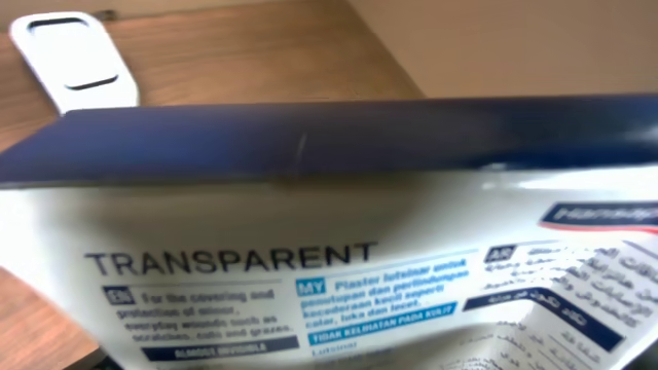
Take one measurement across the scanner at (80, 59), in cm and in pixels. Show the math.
Actual size ~ 10.0 cm
Edges: (42, 85), (112, 39)
Size in the image = sqrt((112 - 42)**2 + (85 - 39)**2) = 84 px
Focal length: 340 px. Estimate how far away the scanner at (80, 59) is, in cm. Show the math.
Distance from the camera = focal length * actual size / size in the image = 340 * 10.0 / 84 = 40.5 cm
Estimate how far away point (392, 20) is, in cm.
91.8
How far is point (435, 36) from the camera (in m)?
0.857
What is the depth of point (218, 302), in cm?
5.1
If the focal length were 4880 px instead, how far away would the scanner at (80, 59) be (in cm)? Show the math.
Distance from the camera = focal length * actual size / size in the image = 4880 * 10.0 / 84 = 581.0 cm
